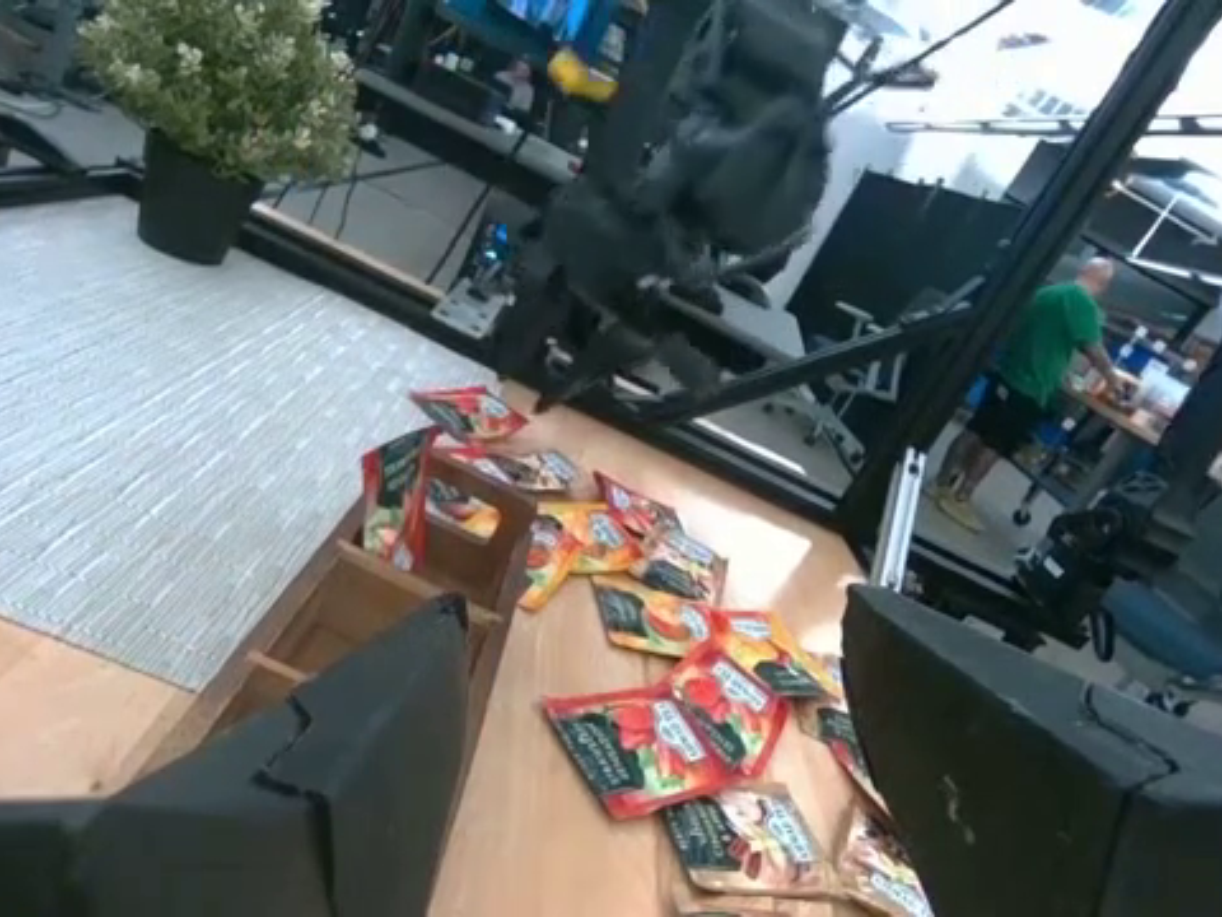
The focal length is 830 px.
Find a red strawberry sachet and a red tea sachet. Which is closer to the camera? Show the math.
Red strawberry sachet: at (734, 709), depth ≈ 42.3 cm
Red tea sachet: at (637, 750), depth ≈ 36.2 cm
Comparison: 36.2 < 42.3
Closer to the camera: red tea sachet
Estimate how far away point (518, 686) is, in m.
0.37
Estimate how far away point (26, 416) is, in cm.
37.9
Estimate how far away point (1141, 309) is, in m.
4.36
